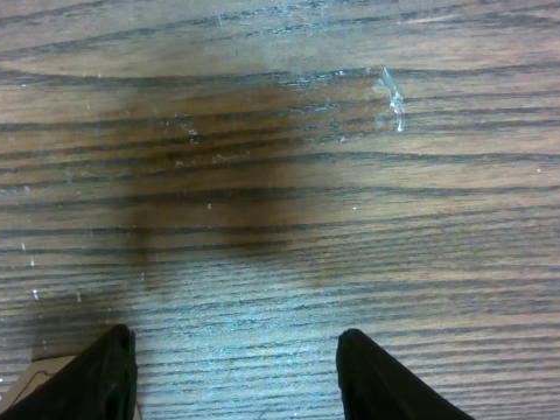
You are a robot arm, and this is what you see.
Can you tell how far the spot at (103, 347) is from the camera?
Close to 0.077 m.

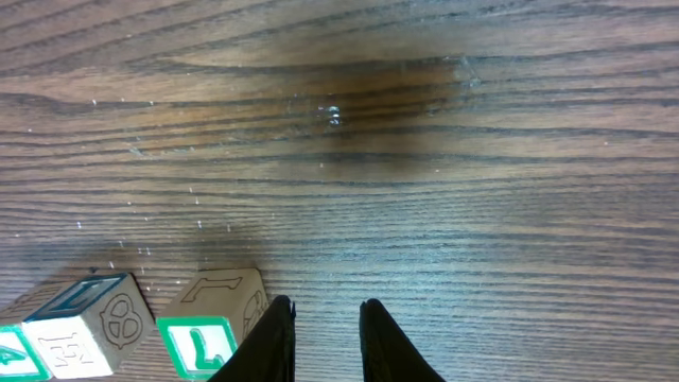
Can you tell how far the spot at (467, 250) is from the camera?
Close to 0.131 m.

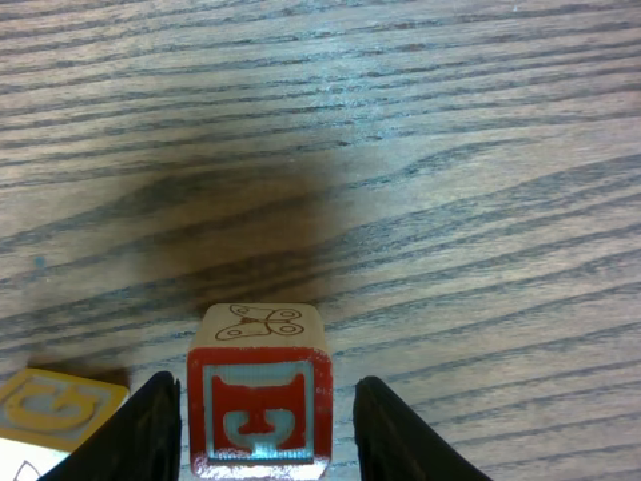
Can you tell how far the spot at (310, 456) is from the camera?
Close to 0.081 m.

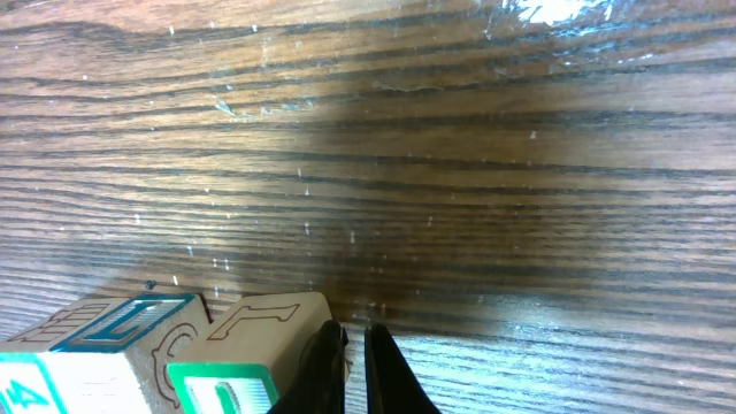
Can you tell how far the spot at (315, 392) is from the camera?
Close to 0.061 m.

